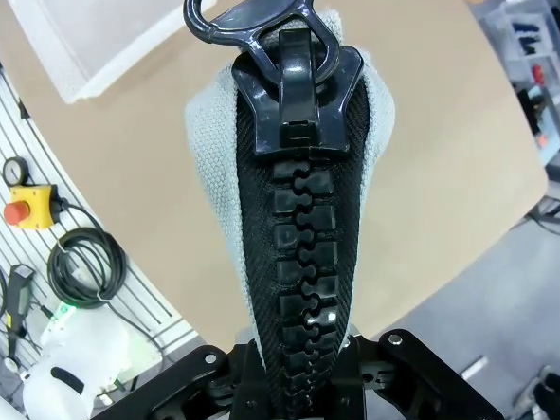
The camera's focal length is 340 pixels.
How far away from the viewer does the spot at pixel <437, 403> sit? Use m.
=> roughly 0.078 meters
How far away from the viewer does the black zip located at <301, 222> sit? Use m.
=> roughly 0.077 meters
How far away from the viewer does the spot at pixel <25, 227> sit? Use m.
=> roughly 0.485 meters
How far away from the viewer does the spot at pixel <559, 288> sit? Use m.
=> roughly 1.602 meters
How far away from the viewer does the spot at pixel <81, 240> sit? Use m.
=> roughly 0.537 meters
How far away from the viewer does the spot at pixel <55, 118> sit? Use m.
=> roughly 0.383 meters
